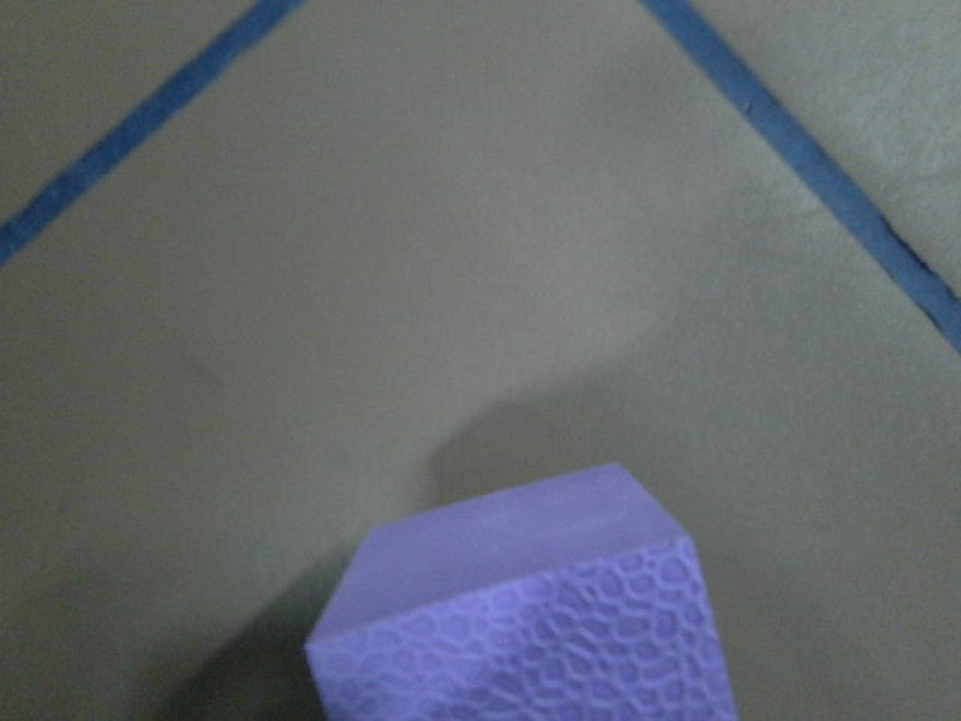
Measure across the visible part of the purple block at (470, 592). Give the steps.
Real size ~ 6.3 cm
Endpoints: (335, 592), (704, 592)
Size in pixels = 704 - 335 = 369 px
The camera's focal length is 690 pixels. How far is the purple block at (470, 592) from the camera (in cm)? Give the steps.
Distance from the camera = focal length * real size / size in pixels = 690 * 6.3 / 369 = 11.8 cm
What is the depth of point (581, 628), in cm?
10.7
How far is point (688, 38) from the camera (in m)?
0.197
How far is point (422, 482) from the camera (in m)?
0.195
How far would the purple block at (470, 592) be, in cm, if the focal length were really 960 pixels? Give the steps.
Distance from the camera = focal length * real size / size in pixels = 960 * 6.3 / 369 = 16.4 cm
